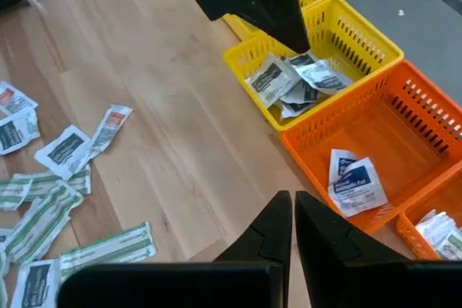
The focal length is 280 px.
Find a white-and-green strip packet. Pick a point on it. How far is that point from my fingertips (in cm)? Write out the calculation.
Where the fingertips would meet: at (296, 200), depth: about 10.9 cm
White-and-green strip packet: at (127, 247), depth: about 27.3 cm
Forward = object depth - fingertip depth = 27.3 - 10.9 = 16.4 cm
Right of the fingertips: about -15.1 cm
Down from the fingertips: about 7.5 cm
Total distance = sqrt(forward^2 + right^2 + down^2) = sqrt(16.4^2 + (-15.1)^2 + 7.5^2) = 23.5 cm
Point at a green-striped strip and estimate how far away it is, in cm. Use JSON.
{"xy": [60, 191], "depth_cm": 29.6}
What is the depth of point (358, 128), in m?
0.309
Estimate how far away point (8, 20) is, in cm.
40.4
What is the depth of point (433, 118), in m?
0.275
